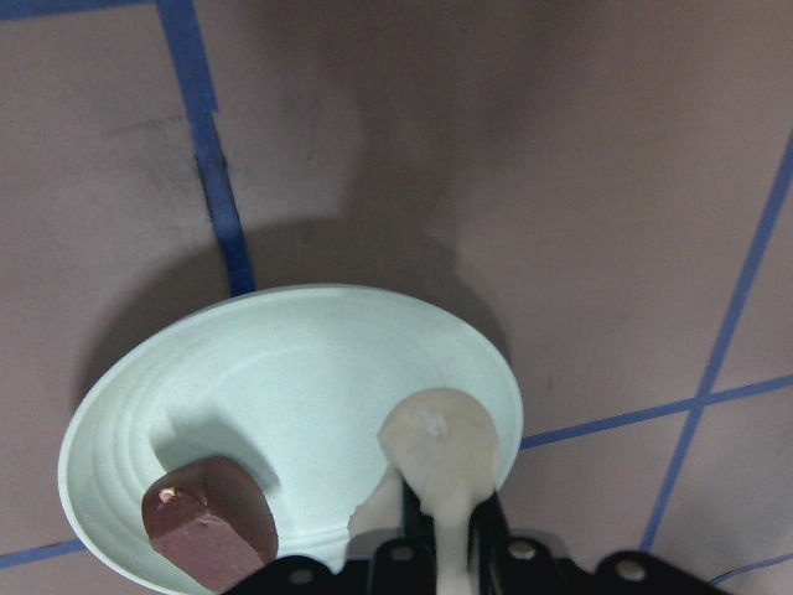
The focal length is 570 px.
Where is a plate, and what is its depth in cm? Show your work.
Location: (281, 381)
Opposite edges: (58, 473), (518, 391)
Size in the image = √((518 - 58)² + (473 - 391)²) = 467 px
True size ≈ 18.6 cm
Distance = focal length · true size / size in the image = 570 · 18.6 / 467 = 22.7 cm
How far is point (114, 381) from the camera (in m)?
0.20
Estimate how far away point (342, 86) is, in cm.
18.6
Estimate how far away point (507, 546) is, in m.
0.11
